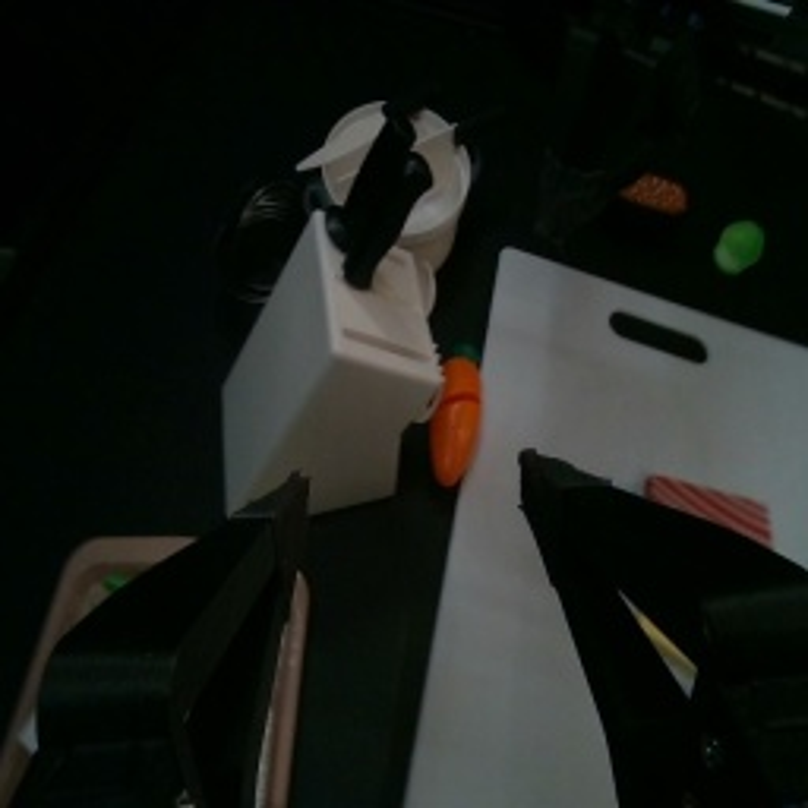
1. I'm curious how wide the carrot is.
[a] 0.032 m
[b] 0.064 m
[c] 0.016 m
[a]
2. Quick one: depth of the carrot?
[a] 0.225 m
[b] 0.335 m
[c] 0.498 m
[d] 0.739 m
[b]
